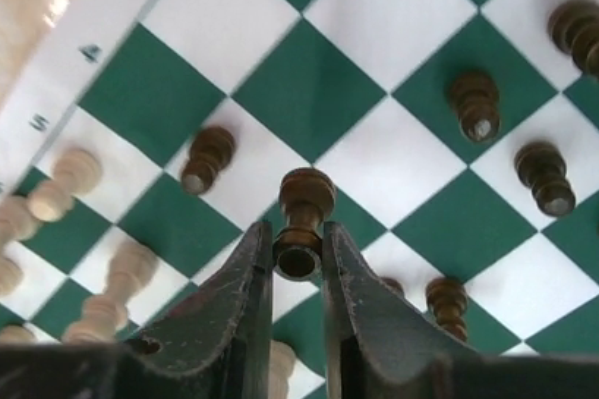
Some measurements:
From the point of view of a person staring straight into this camera, is the dark pawn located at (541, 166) toward their left or right?
=> Left.
Of two statements, 'the dark pawn is left of the centre' and 'the dark pawn is right of the centre', which is true, the first or the second?
=> The second.
